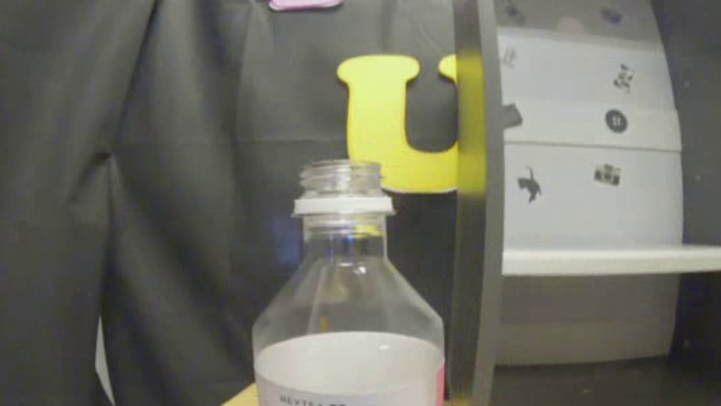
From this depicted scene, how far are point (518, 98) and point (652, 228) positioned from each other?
35.4cm

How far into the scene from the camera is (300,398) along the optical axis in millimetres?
103

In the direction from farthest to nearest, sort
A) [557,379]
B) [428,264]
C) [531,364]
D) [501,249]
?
1. [428,264]
2. [531,364]
3. [557,379]
4. [501,249]

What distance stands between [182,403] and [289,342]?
1.098 meters

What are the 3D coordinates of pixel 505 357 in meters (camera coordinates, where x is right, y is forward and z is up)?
(0.243, 0.656, -0.294)

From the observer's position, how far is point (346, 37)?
3.314 feet

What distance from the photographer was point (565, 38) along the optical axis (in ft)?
2.265

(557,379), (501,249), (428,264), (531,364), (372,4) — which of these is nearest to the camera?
(501,249)

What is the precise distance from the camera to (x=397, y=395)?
104mm

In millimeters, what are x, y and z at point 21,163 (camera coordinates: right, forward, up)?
(-736, 728, 97)

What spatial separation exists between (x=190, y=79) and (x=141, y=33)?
281mm

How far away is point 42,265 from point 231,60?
0.736 meters

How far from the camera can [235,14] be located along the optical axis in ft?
3.517

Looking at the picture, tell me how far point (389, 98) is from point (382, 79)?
59 mm

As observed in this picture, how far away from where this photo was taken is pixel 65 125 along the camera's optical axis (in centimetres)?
85.7

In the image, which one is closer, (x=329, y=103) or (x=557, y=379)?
(x=557, y=379)

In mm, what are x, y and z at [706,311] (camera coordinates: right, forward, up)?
(541, 498, -192)

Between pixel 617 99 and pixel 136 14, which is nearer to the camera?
pixel 617 99

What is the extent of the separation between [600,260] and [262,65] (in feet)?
3.046

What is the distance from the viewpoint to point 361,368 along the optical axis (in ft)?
0.344

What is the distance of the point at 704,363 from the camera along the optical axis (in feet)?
1.547

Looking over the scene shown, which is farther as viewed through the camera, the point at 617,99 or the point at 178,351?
the point at 178,351

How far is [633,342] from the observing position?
0.614 meters
